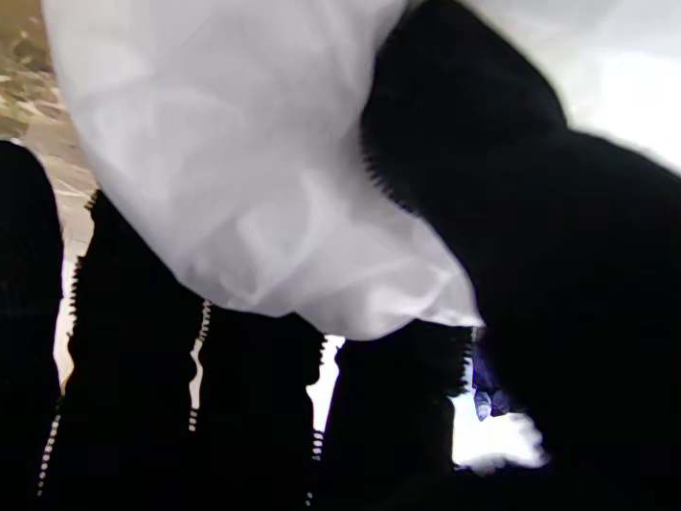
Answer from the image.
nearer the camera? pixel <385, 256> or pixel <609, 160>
pixel <609, 160>

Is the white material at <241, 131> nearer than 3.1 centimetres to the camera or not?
no

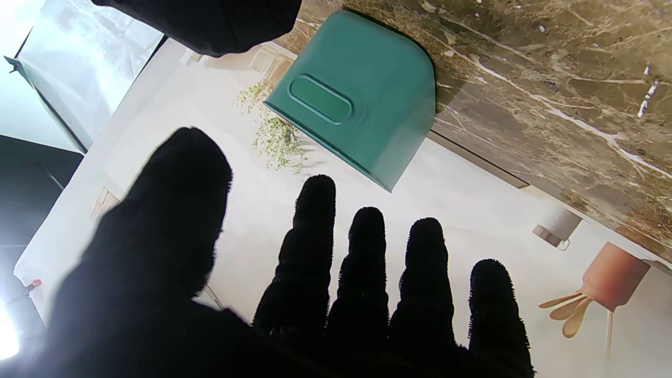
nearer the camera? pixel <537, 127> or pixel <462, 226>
pixel <537, 127>

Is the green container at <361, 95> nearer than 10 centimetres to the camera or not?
no

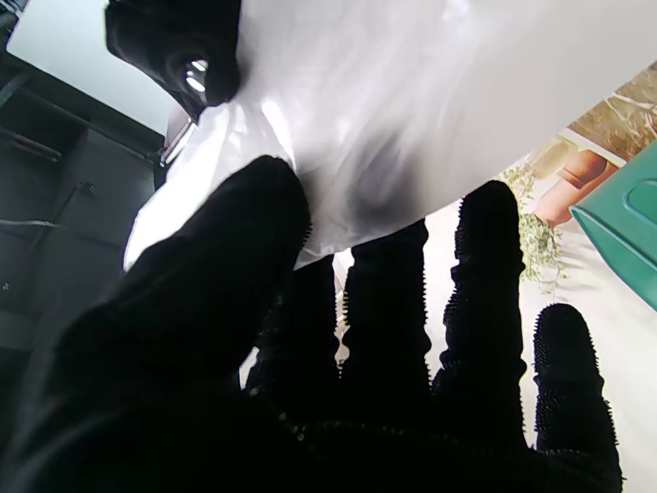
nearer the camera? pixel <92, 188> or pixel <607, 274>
pixel <607, 274>

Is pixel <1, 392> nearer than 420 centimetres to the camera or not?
yes

